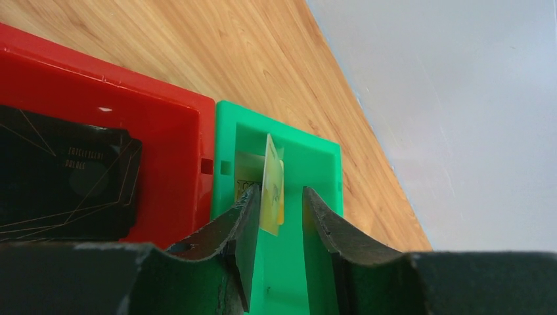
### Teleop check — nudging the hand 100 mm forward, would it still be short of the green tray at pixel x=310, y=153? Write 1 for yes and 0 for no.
0

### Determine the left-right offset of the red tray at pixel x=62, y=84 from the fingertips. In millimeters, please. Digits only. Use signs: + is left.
81

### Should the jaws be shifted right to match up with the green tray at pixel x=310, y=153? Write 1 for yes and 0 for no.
1

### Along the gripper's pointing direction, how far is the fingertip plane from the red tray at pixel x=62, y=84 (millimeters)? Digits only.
7

